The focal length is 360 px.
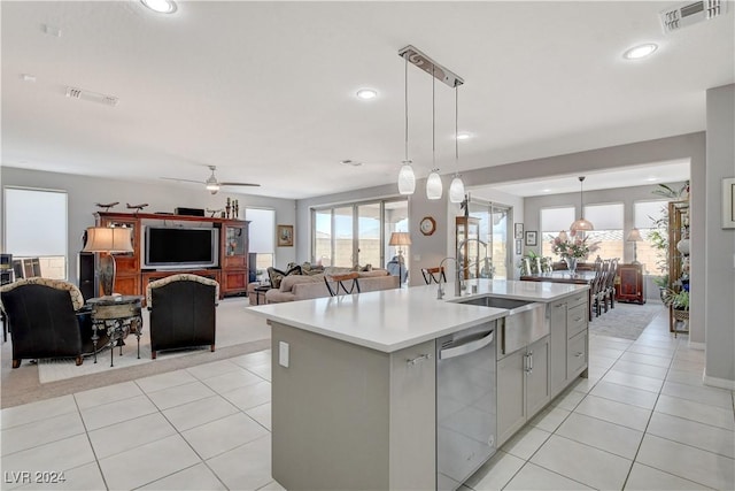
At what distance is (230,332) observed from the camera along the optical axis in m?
5.27

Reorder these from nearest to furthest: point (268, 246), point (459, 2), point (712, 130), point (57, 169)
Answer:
point (459, 2), point (712, 130), point (57, 169), point (268, 246)

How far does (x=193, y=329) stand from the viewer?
422cm

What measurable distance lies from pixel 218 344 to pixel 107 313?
133 cm

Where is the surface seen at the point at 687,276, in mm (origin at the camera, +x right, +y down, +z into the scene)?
(4506, 437, 5031)

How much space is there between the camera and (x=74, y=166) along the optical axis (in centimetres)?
625

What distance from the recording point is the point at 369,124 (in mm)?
4062

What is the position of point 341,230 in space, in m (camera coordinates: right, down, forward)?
(-0.68, -0.40, 9.45)

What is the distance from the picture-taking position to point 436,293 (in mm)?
3012

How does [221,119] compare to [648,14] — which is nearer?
[648,14]

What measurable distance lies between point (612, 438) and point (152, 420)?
3.27 m

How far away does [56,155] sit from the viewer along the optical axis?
5500 millimetres

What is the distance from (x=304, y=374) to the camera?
1.82m

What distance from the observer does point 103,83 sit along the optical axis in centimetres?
301

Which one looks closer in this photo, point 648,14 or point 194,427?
point 648,14

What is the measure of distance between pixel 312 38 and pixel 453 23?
911 millimetres

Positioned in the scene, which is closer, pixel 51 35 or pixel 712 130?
pixel 51 35

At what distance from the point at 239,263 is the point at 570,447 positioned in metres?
8.00

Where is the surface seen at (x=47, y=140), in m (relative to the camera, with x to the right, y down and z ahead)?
(-4.21, -1.38, 4.70)

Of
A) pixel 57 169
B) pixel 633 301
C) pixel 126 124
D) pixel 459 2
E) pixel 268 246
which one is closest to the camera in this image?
pixel 459 2

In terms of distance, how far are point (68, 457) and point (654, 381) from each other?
476 cm

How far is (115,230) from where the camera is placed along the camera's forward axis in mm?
4145

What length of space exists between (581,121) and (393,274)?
15.5 ft
